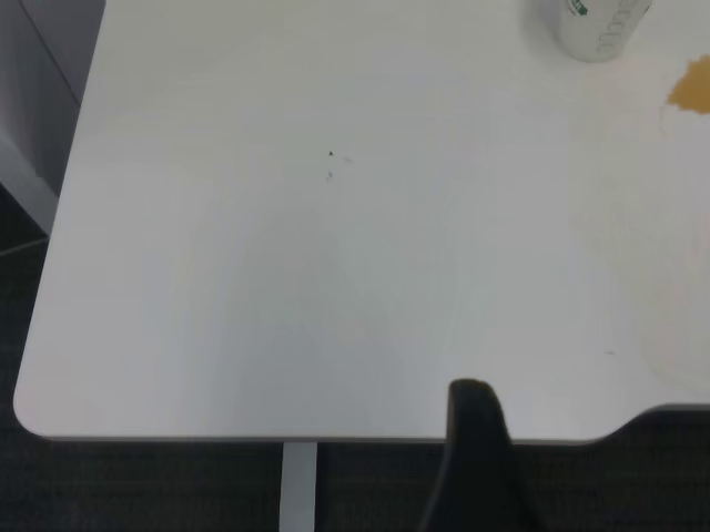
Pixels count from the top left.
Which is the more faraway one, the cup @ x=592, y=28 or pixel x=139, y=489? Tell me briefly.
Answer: pixel x=139, y=489
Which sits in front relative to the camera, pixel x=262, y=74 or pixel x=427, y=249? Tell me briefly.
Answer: Pixel x=427, y=249 is in front.
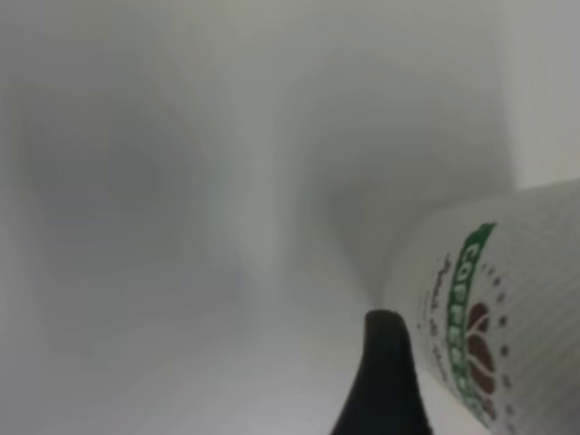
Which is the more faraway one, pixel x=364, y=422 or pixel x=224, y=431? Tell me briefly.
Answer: pixel x=224, y=431
